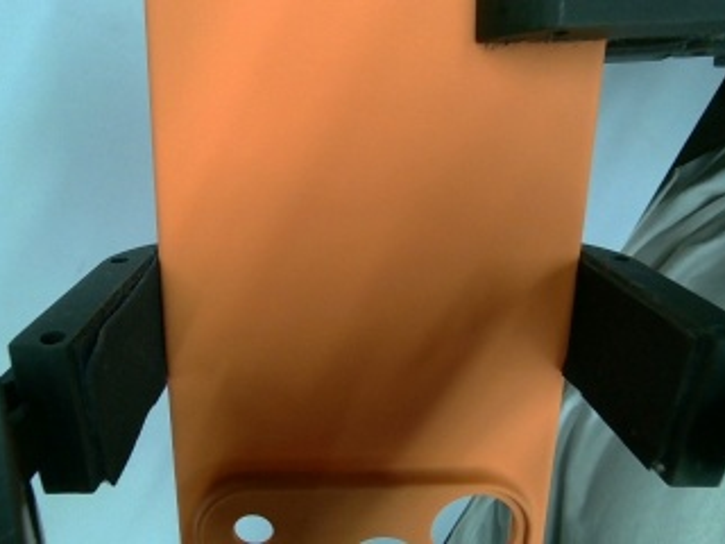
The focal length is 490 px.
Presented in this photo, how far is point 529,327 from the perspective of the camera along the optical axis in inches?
3.39

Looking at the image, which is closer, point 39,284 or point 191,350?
point 191,350

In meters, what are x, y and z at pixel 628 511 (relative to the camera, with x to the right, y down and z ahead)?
(0.132, 0.119, 0.250)

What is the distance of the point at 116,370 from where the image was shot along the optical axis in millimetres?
68

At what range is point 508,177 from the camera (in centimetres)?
7.9

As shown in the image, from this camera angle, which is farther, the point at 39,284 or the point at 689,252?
the point at 689,252

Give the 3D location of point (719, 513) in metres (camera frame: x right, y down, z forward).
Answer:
(0.159, 0.108, 0.228)

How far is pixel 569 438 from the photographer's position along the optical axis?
267 millimetres

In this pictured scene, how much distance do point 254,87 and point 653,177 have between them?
21.9 cm

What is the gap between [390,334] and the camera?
8.4cm

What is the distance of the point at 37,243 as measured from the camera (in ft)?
0.52

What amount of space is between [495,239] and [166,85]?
57 mm

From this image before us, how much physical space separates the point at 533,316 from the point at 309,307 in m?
0.04

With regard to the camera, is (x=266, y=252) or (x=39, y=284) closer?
(x=266, y=252)

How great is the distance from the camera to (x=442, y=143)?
77mm

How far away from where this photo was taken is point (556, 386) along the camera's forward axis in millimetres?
89

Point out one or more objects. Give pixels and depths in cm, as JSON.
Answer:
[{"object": "orange phone case", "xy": [363, 227], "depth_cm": 7.9}]

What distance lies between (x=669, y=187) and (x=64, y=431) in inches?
13.59
